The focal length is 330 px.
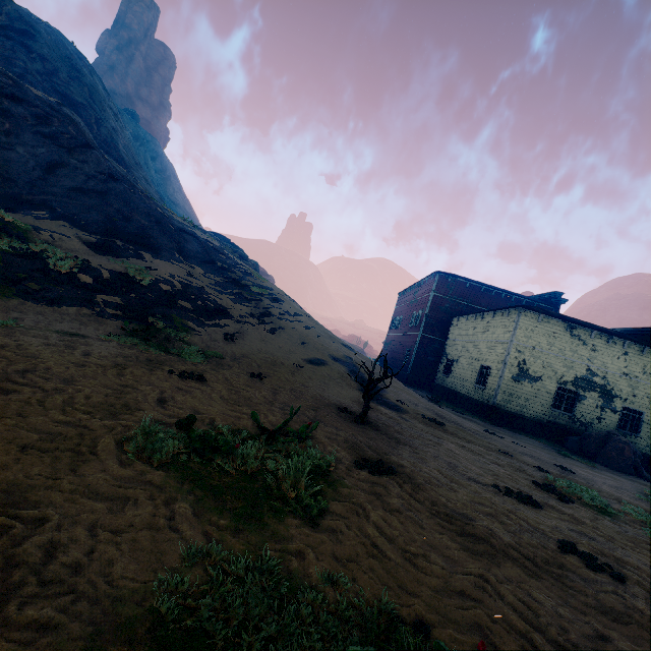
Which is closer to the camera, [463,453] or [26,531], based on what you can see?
[26,531]

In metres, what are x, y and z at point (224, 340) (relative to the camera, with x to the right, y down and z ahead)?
(-4.23, 0.62, 13.59)

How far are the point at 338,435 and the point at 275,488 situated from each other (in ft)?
10.4

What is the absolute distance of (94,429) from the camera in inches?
153

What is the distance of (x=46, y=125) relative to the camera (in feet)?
56.2

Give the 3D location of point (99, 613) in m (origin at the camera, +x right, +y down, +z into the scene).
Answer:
(-1.28, 1.63, 1.84)

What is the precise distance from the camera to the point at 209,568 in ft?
7.54

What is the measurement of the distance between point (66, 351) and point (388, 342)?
132 ft

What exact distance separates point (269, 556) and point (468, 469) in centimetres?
606

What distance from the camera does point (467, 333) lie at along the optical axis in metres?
25.6

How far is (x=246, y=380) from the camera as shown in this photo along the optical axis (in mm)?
9344

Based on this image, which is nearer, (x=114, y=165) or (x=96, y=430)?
(x=96, y=430)

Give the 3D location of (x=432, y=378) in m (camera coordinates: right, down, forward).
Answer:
(10.11, 5.03, 30.66)

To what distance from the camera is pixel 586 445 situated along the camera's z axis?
17.0 m

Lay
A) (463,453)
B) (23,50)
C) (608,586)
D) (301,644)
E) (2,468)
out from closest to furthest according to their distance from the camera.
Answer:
(301,644), (2,468), (608,586), (463,453), (23,50)

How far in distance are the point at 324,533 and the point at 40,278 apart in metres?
12.1

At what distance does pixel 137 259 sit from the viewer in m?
15.9

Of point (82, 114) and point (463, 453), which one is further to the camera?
point (82, 114)

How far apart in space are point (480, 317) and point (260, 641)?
2501cm

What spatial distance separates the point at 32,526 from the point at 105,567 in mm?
654

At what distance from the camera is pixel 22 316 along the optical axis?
27.5ft

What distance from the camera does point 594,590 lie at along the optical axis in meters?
3.77

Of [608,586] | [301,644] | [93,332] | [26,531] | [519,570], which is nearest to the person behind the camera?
[301,644]
